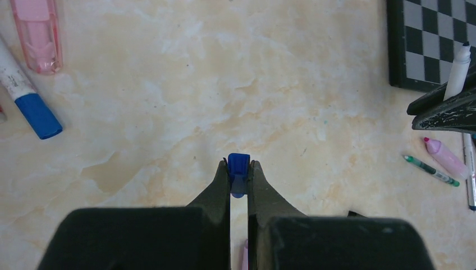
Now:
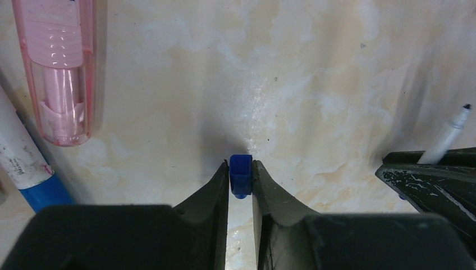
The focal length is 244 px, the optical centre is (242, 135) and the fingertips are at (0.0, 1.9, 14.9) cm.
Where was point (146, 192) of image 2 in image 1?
[107, 111]
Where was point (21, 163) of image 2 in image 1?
[16, 79]
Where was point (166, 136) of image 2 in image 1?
[113, 69]
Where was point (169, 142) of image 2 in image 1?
[116, 72]
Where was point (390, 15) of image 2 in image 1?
out of view
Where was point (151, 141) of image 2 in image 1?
[104, 73]
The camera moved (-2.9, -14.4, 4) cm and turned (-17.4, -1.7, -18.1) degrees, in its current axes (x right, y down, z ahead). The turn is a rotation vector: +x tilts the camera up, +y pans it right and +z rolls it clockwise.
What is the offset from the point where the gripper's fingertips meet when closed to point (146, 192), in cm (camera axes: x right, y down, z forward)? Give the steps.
Match in image 1: (107, 111)
Lens distortion: small
Without the rotation = (107, 111) rotated by (17.4, 1.7, 18.1) degrees = (130, -12)
Disparity in y = -12 - 192 = -204 px
Pixels from centre = -12 - 135 = -147 px
Depth = (focal length * move down - pixels from centre * move ahead) / disparity = (244 * (-14.4) - (-147) * 4) / (-204) = (-3513.6 - (-588)) / (-204) = -2925.6 / (-204) = 14.3 cm
Right of the camera = (x - centre x) * depth / focal length = (146 - 242) * 14.3 / 244 = -5.6 cm
Down from the camera = (y - centre y) * depth / focal length = (192 - 135) * 14.3 / 244 = 3.3 cm
Offset = (right, down, depth) - fingertips = (-5.6, 3.3, 14.3) - (0.0, 1.9, 14.9) = (-5.6, 1.4, -0.6) cm
Is that point where the fingertips would close? no
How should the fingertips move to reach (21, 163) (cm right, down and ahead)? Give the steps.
Match in image 1: (16, 79)
Lens distortion: small
Without the rotation = (16, 79) rotated by (17.4, 1.7, 18.1) degrees = (35, -85)
Disparity in y = -85 - 163 = -248 px
Pixels from centre = -85 - 135 = -220 px
Depth = (focal length * move down - pixels from centre * move ahead) / disparity = (244 * (-14.4) - (-220) * 4) / (-248) = (-3513.6 - (-880)) / (-248) = -2633.6 / (-248) = 10.6 cm
Right of the camera = (x - centre x) * depth / focal length = (21 - 242) * 10.6 / 244 = -9.6 cm
Down from the camera = (y - centre y) * depth / focal length = (163 - 135) * 10.6 / 244 = 1.2 cm
Offset = (right, down, depth) - fingertips = (-9.6, 1.2, 10.6) - (0.0, 1.9, 14.9) = (-9.6, -0.7, -4.3) cm
Is that point where the fingertips would close? no
